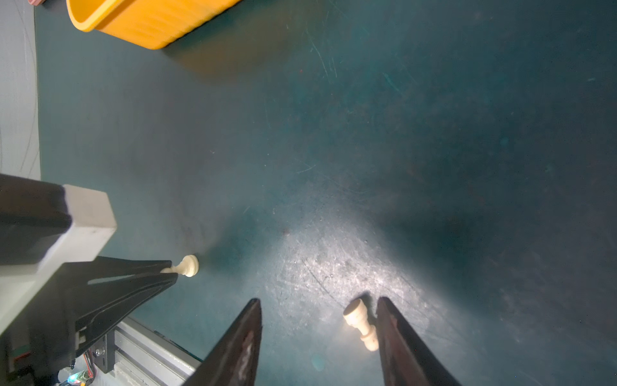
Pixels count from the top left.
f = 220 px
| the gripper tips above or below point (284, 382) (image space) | above |
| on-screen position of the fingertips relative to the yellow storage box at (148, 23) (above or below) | below |
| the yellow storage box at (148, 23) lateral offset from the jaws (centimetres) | left 16 |
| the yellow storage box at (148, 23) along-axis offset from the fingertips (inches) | 7 |
